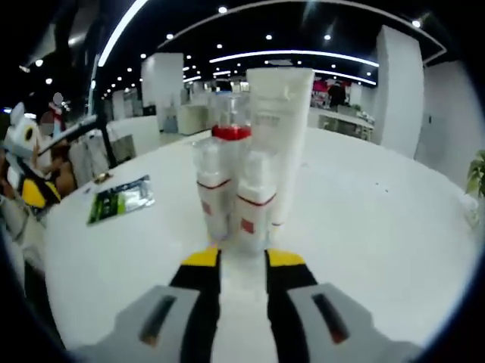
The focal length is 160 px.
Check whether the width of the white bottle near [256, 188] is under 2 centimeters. no
